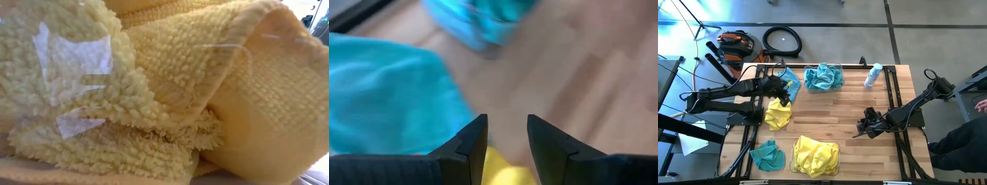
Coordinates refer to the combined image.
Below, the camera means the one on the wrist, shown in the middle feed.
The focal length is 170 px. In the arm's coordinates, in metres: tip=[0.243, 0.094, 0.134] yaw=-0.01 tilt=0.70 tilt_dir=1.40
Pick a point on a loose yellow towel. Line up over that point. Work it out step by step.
Loose yellow towel: pixel (501, 173)
Going straight down, the gripper lands at: (488, 139)
Gap right in the picture ≈ 0.015 m
Gap up in the picture ≈ -0.044 m
Picture right, in the arm's axes = (cos(yaw), sin(yaw)) = (cos(-0.01), sin(-0.01)) = (1.000, -0.010)
Picture up, in the arm's axes = (-sin(yaw), cos(yaw)) = (0.010, 1.000)
Move = gap right × picture right + gap up × picture up = 0.015 × (1.000, -0.010) + (-0.044) × (0.010, 1.000) = (0.015, -0.044) m
Goal = tip + move = (0.243, 0.094) + (0.015, -0.044) = (0.258, 0.050) m
Length of the move = √(0.015² + (-0.044)²) = 0.046 m
Lined up before the move (within 0.02 m)? 0.046 ≥ 0.02, so no
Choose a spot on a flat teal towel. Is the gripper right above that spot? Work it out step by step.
Flat teal towel: pixel (385, 97)
Going straight down, the gripper lands at: (488, 139)
Gap right in the picture ≈ -0.141 m
Gap up in the picture ≈ 0.051 m
Picture right, in the arm's axes = (cos(yaw), sin(yaw)) = (cos(-0.01), sin(-0.01)) = (1.000, -0.010)
Picture up, in the arm's axes = (-sin(yaw), cos(yaw)) = (0.010, 1.000)
Move = gap right × picture right + gap up × picture up = -0.141 × (1.000, -0.010) + 0.051 × (0.010, 1.000) = (-0.140, 0.052) m
Goal = tip + move = (0.243, 0.094) + (-0.140, 0.052) = (0.103, 0.146) m
Length of the move = √((-0.140)² + 0.052²) = 0.149 m
Lined up (within 0.02 m)? 0.149 ≥ 0.02, so no
